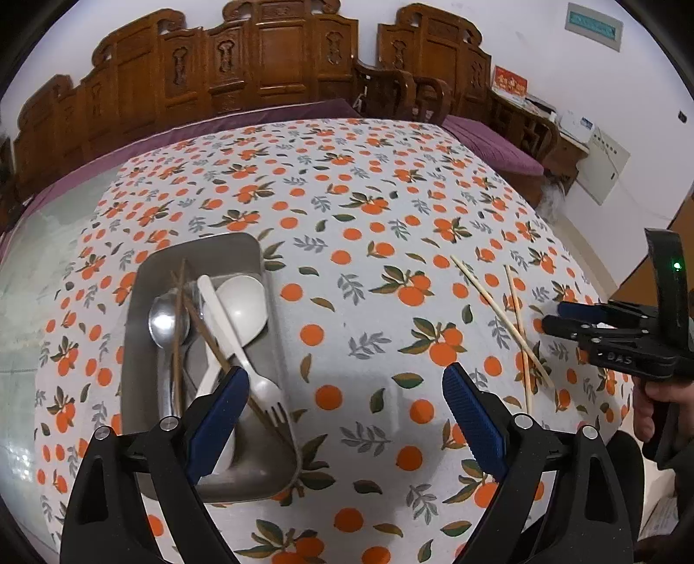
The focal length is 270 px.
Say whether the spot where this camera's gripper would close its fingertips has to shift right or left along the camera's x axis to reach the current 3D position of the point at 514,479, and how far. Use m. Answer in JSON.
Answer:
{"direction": "right", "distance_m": 0.044}

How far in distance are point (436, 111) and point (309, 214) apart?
2.229 ft

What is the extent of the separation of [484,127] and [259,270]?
4.742ft

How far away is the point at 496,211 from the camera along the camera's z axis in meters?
0.38

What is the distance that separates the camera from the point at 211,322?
20.7 cm

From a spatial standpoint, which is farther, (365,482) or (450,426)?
(450,426)

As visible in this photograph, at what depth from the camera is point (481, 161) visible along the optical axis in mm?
508

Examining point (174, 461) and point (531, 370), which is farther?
point (531, 370)

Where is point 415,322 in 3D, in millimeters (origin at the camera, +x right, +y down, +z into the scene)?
(66, 26, 247)

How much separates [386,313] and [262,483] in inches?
7.26

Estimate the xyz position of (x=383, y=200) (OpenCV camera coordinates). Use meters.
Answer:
(0.052, -0.132, 0.356)

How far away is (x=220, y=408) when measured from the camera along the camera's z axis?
85mm

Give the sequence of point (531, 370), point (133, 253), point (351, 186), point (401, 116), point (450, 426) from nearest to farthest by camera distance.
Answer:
point (450, 426), point (531, 370), point (133, 253), point (351, 186), point (401, 116)

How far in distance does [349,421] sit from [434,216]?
28.8 centimetres

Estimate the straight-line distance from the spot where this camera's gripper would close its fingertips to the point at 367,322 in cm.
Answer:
11.4

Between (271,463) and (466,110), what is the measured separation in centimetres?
167.4

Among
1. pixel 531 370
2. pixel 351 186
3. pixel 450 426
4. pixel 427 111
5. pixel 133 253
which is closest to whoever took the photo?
pixel 450 426

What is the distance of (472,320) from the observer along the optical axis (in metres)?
0.25

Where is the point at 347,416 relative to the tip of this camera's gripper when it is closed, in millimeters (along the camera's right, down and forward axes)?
(1, 60, 62)

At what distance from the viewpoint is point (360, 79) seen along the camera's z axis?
0.88 meters

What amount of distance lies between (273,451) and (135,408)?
0.365 ft

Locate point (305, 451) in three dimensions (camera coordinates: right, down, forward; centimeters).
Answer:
(-3.1, 11.7, 17.3)

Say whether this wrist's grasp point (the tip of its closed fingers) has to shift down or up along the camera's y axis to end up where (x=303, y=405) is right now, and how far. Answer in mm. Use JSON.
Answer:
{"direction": "down", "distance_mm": 51}

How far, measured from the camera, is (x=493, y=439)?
6.6cm

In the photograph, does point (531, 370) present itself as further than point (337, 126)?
No

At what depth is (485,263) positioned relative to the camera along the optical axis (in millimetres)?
304

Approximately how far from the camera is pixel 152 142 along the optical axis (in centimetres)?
74.4
